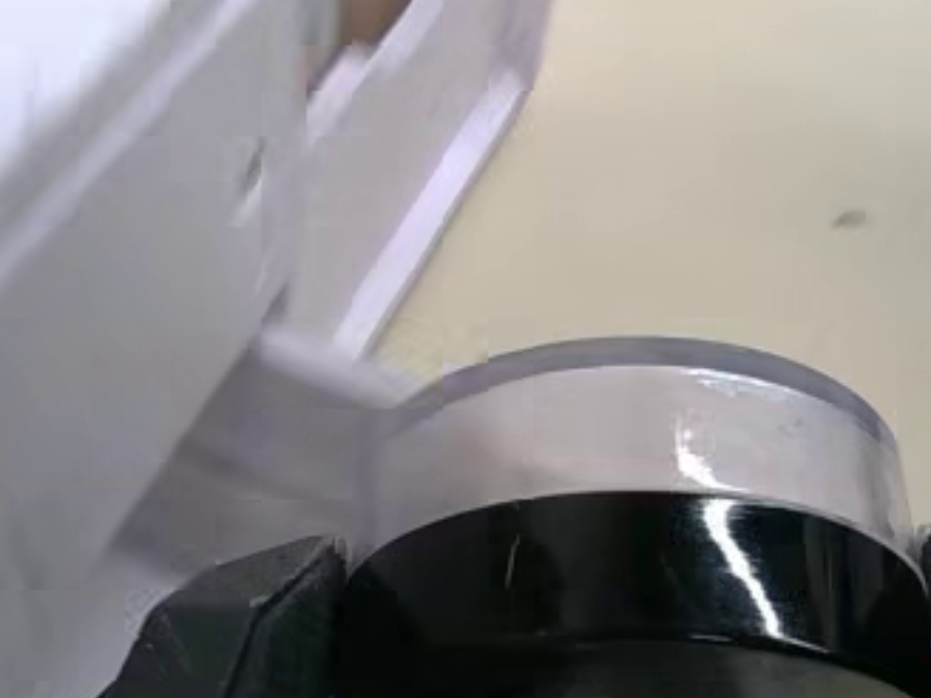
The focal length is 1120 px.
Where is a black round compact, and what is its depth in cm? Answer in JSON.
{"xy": [637, 588], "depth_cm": 7.9}
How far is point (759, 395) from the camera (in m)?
0.090
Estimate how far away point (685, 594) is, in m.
0.079
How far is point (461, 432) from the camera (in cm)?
9.2
